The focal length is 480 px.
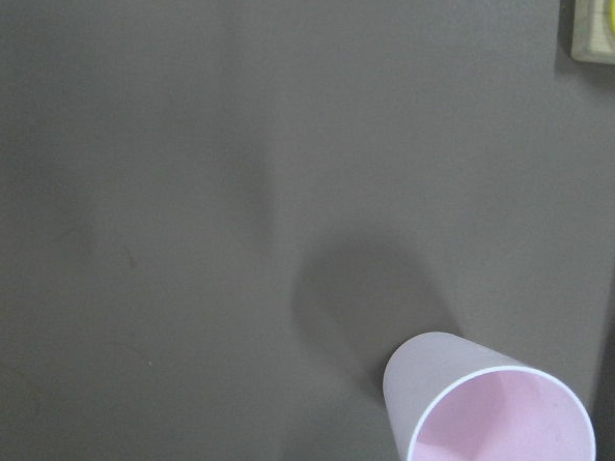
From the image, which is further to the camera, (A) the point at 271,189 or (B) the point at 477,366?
(A) the point at 271,189

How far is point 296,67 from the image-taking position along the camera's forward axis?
0.25 metres

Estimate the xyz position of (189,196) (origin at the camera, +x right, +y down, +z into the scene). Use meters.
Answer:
(-0.062, -0.018, 0.251)

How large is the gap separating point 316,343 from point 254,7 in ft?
0.59

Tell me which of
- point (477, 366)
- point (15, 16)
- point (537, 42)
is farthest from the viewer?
point (537, 42)

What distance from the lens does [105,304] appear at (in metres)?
0.25

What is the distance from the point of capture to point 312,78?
0.827 ft

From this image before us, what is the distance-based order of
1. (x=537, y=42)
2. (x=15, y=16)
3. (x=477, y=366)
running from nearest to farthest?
(x=477, y=366), (x=15, y=16), (x=537, y=42)

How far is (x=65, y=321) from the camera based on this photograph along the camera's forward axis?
25.0 centimetres

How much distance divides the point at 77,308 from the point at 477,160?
22.7 centimetres

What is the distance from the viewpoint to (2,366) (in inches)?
9.78

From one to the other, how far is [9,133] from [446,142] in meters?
0.23

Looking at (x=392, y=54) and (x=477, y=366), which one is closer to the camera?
(x=477, y=366)

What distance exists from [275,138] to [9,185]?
0.14 meters

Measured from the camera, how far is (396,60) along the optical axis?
0.26m

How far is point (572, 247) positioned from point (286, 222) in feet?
0.53

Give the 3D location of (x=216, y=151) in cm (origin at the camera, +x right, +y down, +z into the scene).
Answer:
(-4.7, -4.1, 25.0)

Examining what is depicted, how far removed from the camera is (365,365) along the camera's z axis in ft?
0.88

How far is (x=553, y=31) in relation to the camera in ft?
0.86

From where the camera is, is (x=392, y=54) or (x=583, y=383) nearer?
(x=392, y=54)

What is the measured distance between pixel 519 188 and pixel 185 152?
0.596 ft

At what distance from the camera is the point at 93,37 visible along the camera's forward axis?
240mm

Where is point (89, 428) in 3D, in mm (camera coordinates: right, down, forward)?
(-116, 106, 255)
